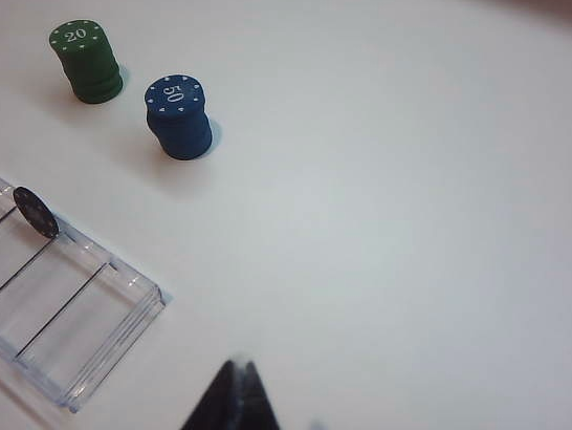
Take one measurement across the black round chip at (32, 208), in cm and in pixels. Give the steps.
True span ≈ 3.8 cm
Edge pixels: (16, 188), (55, 236)
Apparent span = sqrt((55 - 16)^2 + (236 - 188)^2) = 62 px
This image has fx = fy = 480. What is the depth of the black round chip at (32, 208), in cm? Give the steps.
Distance = focal length * true span / apparent span = 480 * 3.8 / 62 = 29.4 cm
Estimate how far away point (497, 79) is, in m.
0.397
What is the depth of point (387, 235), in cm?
31.3
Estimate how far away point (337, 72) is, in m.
0.406
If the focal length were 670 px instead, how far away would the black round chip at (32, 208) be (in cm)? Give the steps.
Distance = focal length * true span / apparent span = 670 * 3.8 / 62 = 41.1 cm
